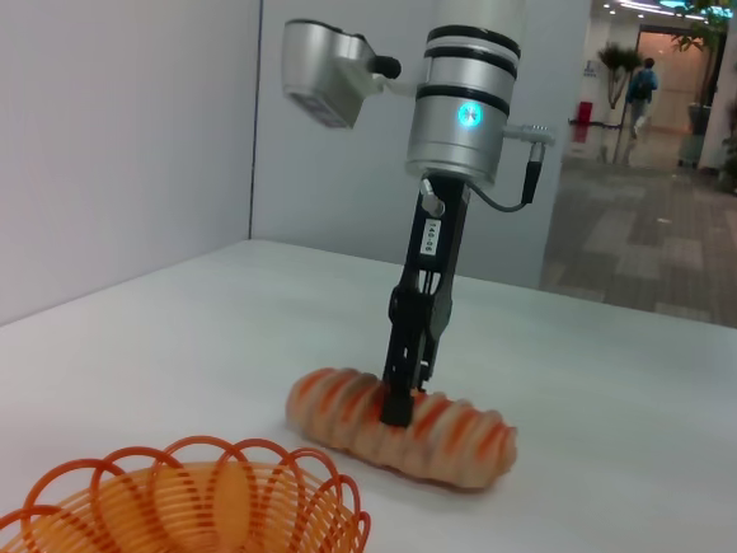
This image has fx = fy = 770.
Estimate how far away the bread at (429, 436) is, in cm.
45.1
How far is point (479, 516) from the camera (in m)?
0.409
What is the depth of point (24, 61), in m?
0.561
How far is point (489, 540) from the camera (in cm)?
39.0
